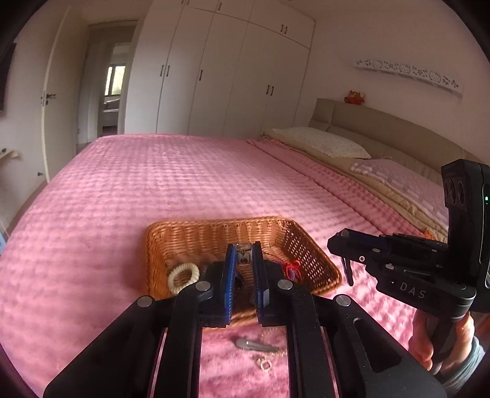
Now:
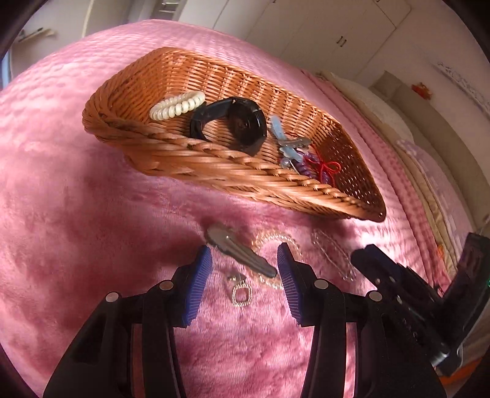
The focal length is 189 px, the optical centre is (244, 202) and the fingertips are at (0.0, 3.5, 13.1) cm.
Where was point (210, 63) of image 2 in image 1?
[184, 227]
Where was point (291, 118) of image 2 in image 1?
[255, 236]
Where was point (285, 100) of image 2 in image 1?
[245, 227]
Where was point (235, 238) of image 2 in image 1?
[251, 341]
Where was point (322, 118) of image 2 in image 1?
[278, 223]
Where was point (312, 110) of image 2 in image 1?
[268, 222]
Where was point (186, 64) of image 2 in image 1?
[168, 233]
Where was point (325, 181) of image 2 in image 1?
[293, 275]
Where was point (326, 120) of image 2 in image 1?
[281, 223]
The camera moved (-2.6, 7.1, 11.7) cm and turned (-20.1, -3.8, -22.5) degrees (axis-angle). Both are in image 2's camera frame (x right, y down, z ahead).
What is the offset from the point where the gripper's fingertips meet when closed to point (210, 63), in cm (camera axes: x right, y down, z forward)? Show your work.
In image 1: (184, 227)
Lens distortion: too large to triangulate
Depth ~ 18.6 cm
Right of the camera ~ -4.3 cm
Down from the camera ~ -17.4 cm
From the fingertips = (right, down, depth) - fingertips = (-4.3, -17.4, 18.6) - (0.0, 3.5, 13.1) = (-4.3, -20.9, 5.5) cm
Between the fingers? no
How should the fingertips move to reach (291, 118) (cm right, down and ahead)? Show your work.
In image 1: (255, 236)
Lens distortion: too large to triangulate
Depth ~ 25.4 cm
Right of the camera ~ 6.8 cm
Down from the camera ~ -12.4 cm
From the fingertips = (right, down, depth) - fingertips = (6.8, -12.4, 25.4) - (0.0, 3.5, 13.1) = (6.8, -15.9, 12.3) cm
Between the fingers? no
